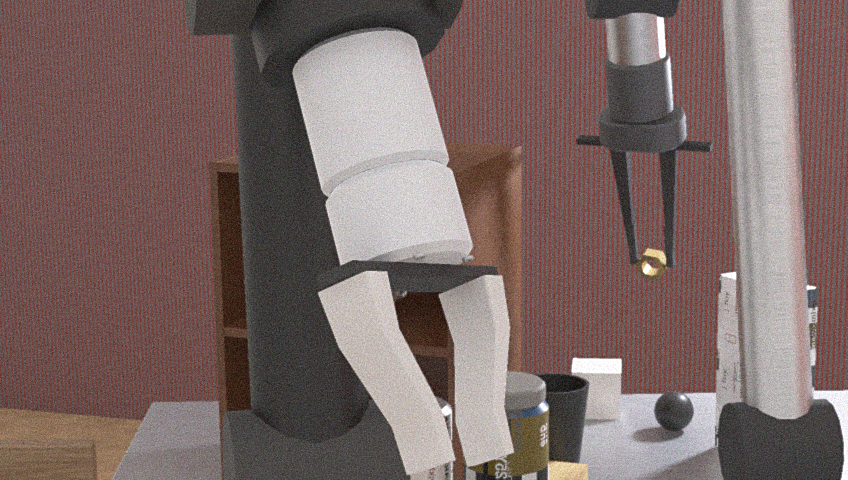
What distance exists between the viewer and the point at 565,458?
1374 millimetres

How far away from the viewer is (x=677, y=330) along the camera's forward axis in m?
4.025

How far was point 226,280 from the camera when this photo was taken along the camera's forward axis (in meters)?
1.336

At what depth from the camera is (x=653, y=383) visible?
4072 millimetres

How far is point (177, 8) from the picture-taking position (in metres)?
4.261

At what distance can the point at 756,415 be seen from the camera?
1.073 metres

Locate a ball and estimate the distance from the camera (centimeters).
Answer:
(673,411), 150.1 centimeters

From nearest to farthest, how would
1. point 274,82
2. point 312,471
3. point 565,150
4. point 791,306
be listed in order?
point 274,82 < point 312,471 < point 791,306 < point 565,150

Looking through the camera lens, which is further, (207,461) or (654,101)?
(207,461)

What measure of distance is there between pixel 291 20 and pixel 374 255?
106 millimetres

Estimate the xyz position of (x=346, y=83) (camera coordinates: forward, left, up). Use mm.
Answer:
(635, 33, 66)

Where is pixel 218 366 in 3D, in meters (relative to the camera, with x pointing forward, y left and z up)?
(1.346, 0.183, -0.113)

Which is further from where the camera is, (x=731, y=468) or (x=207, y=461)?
(x=207, y=461)

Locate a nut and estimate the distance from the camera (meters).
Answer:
[649,271], 1.462 meters

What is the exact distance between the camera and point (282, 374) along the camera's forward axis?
1021 millimetres

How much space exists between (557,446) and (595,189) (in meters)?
2.686

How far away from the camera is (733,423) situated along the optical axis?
108.3 cm

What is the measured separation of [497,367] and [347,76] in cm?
13.9

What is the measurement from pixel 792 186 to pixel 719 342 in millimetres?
391
